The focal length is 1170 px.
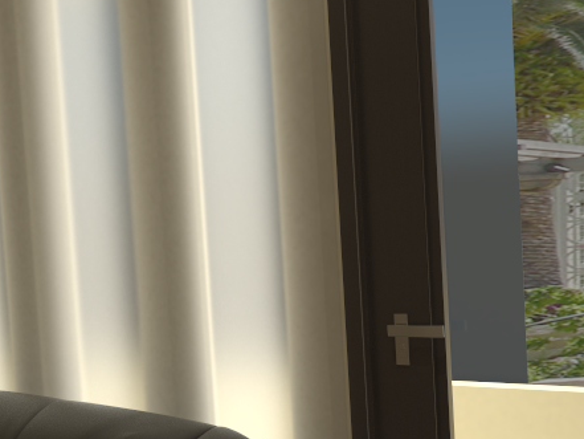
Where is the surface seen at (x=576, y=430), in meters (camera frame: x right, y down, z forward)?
(0.66, 0.49, 2.81)

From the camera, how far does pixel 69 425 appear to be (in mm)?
3189

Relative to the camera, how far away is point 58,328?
3.64 m

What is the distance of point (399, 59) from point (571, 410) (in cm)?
94

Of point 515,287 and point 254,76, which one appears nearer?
point 515,287

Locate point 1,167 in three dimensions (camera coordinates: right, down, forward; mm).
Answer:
(-937, -169, 3746)

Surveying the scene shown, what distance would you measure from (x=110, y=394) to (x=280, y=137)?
99cm

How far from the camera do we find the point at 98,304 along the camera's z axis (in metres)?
3.54

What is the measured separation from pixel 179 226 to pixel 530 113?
3.42 ft

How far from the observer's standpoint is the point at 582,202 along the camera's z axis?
278 cm

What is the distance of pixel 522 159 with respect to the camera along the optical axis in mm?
2855

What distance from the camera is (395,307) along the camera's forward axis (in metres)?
3.02

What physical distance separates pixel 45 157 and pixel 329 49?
106 centimetres

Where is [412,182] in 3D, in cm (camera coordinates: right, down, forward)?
(30, -9, 298)

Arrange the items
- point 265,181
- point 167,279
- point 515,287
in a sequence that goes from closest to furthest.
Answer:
point 515,287
point 265,181
point 167,279

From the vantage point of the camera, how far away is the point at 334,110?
3.07 m

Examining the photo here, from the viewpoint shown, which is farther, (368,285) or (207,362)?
(207,362)

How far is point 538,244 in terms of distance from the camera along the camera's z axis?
2842 millimetres

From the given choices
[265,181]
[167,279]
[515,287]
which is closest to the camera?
[515,287]

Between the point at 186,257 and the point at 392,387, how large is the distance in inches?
28.1

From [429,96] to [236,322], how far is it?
816mm

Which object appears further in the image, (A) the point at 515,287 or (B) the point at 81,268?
(B) the point at 81,268

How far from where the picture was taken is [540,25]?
282 cm
